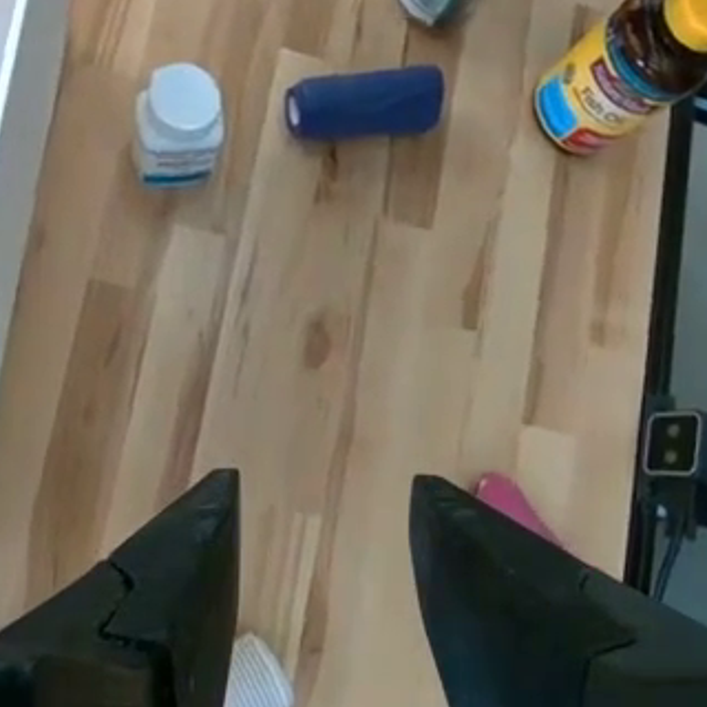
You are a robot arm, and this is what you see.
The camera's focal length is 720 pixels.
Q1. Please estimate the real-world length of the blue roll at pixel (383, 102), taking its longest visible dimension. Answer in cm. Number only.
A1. 10.9

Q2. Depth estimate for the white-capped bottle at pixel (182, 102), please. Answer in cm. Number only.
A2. 38.8

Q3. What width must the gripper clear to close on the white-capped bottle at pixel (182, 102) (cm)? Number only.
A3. 4.7

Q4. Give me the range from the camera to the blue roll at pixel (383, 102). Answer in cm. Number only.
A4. 47.1

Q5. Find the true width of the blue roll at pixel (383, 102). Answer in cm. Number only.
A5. 3.9

